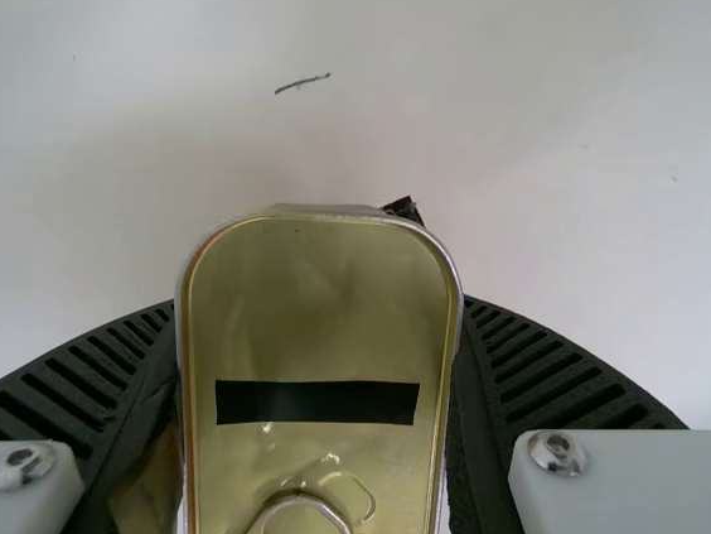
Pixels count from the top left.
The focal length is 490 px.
In terms of distance to the camera, between point (x=526, y=412) and point (x=14, y=138) the larger belongs to point (x=14, y=138).
Measured from the camera, point (x=96, y=82) is 18.5 cm away.
Along the camera's viewing axis, point (x=252, y=239) is 10.2 cm out.
Along the camera's viewing axis, point (x=482, y=341) is 10.5 cm out.
The z-distance from the camera to point (x=438, y=462) is 11.2 cm.
The depth of point (x=575, y=224) is 19.0 cm.
